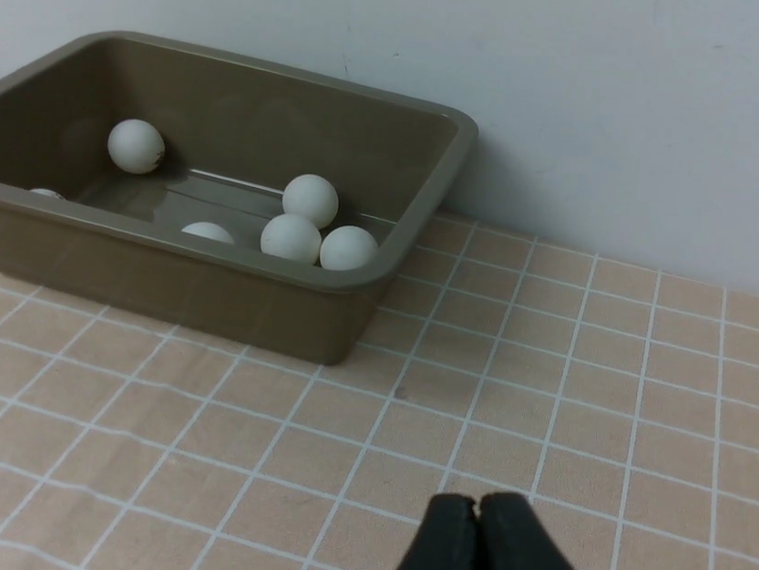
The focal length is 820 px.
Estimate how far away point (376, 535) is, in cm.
41.6
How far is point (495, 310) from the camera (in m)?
0.562
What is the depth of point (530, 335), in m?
0.545
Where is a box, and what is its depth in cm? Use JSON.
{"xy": [260, 121], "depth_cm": 61.9}
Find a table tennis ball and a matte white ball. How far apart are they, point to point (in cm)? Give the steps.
Table tennis ball: pixel (292, 240), depth ≈ 55.4 cm
Matte white ball: pixel (134, 139), depth ≈ 62.3 cm
Gap across the image ≈ 15.5 cm
Depth gap = 62.3 − 55.4 = 6.9 cm
Distance = √(gap across the image² + depth gap²) = √(15.5² + 6.9²) = 17.0 cm
